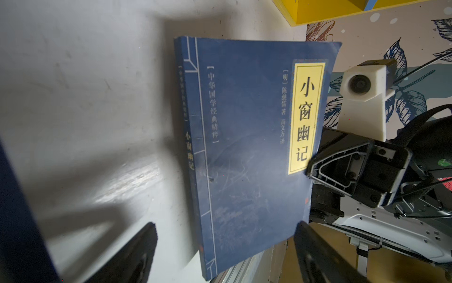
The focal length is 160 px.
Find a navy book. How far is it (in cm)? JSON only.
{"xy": [253, 87], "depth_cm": 11.4}
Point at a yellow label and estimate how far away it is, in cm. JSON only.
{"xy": [308, 74], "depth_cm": 13.1}
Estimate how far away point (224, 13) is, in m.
0.152
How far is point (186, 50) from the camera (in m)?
0.088
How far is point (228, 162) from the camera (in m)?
0.120
